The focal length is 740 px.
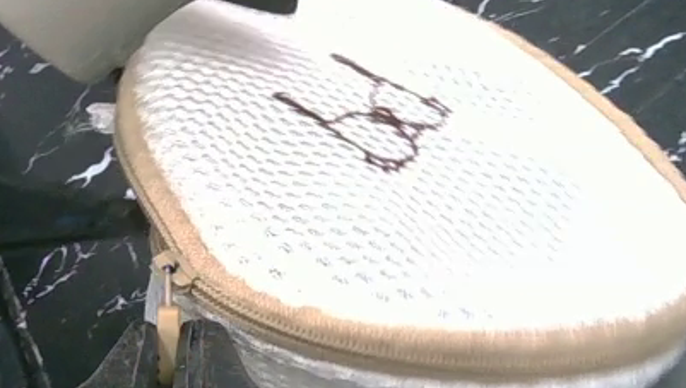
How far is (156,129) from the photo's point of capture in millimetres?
161

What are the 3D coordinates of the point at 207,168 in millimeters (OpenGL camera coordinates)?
(-29, 5, -155)

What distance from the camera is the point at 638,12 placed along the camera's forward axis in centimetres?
35.1

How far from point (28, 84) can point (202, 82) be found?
33.3 centimetres

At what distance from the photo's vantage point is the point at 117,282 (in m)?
0.370

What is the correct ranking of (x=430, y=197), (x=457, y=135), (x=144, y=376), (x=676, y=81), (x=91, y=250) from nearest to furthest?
(x=144, y=376) → (x=430, y=197) → (x=457, y=135) → (x=676, y=81) → (x=91, y=250)

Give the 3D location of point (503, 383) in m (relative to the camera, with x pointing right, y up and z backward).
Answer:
(0.029, -0.036, -0.143)

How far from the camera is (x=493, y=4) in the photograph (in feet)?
1.235

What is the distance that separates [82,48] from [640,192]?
0.837ft

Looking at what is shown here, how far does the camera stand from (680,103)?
327mm

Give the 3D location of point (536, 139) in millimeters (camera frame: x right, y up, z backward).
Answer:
(46, 13, -192)

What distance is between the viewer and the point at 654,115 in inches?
12.91

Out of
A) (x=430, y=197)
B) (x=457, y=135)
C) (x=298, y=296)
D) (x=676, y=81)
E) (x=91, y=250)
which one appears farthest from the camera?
(x=91, y=250)

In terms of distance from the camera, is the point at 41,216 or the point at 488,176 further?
the point at 488,176

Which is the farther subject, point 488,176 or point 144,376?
point 488,176

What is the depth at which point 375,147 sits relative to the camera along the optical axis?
17.3cm

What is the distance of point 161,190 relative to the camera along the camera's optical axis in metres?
0.147

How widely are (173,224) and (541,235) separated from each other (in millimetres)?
77

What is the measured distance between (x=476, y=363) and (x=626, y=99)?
22.7 centimetres

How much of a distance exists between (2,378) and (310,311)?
0.302m

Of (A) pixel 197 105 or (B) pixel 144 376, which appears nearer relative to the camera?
(B) pixel 144 376

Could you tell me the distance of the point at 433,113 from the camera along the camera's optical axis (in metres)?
0.190

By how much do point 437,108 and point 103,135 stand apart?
280 millimetres
